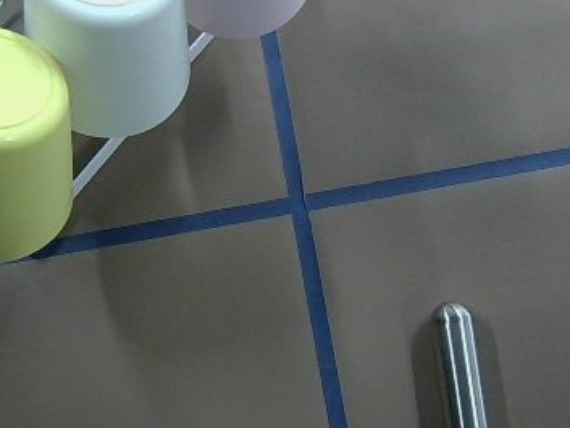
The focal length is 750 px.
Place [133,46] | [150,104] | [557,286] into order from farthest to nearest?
[557,286] → [150,104] → [133,46]

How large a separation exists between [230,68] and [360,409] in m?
0.208

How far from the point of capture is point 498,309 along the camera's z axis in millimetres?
415

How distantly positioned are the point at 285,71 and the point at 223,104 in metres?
0.040

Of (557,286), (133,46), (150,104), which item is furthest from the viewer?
(557,286)

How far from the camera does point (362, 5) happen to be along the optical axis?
1.455ft

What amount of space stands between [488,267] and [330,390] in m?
0.113

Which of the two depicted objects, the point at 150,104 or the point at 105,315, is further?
the point at 105,315

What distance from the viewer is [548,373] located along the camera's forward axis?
1.343ft

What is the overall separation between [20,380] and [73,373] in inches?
1.15

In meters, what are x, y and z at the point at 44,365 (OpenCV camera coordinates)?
(-0.132, 0.084, 0.421)

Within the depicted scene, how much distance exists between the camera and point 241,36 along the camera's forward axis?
1.181ft

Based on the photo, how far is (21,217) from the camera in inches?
12.53

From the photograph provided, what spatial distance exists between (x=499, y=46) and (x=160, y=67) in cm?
21.6

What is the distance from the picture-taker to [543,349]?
41.2cm

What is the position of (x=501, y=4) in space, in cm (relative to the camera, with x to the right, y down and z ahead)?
(12.8, -12.4, 44.1)

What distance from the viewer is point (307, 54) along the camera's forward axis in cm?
44.1

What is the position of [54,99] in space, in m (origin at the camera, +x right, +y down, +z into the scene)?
(-0.088, -0.044, 0.293)

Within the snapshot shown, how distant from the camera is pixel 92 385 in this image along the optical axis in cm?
41.8

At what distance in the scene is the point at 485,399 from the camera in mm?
409

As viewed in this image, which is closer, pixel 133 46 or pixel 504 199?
pixel 133 46

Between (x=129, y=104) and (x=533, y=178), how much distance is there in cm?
23.2
